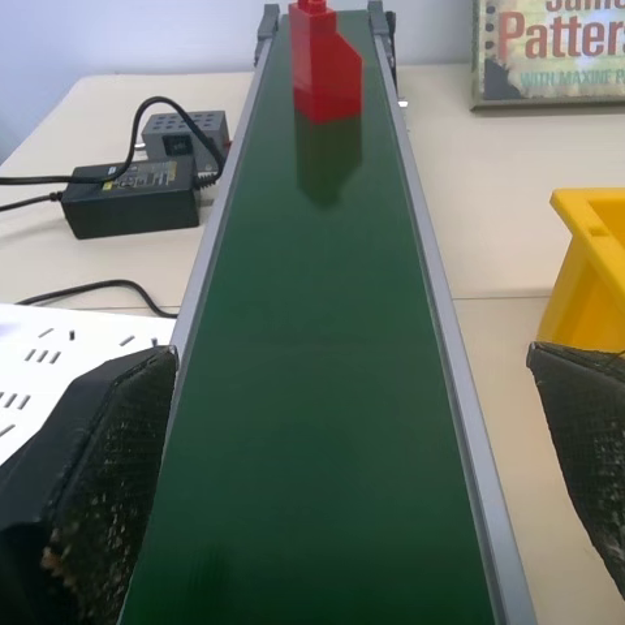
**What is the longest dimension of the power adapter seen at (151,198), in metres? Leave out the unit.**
0.091

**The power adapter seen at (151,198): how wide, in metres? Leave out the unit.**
0.044

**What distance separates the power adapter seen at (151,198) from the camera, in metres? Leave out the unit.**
0.352

